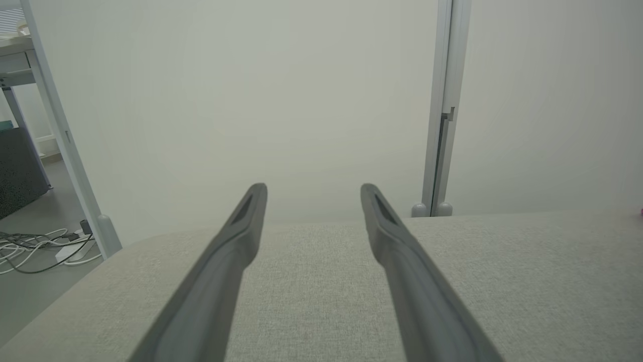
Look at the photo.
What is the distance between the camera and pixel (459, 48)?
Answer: 56.2 centimetres
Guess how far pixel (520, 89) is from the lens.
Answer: 59.0 centimetres
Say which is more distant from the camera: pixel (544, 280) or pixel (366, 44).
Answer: Pixel (366, 44)
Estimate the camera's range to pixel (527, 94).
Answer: 59.4 centimetres
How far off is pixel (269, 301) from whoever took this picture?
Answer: 26.1 centimetres
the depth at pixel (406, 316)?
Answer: 6.2 centimetres
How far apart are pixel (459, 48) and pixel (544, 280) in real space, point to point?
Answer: 51.3 centimetres
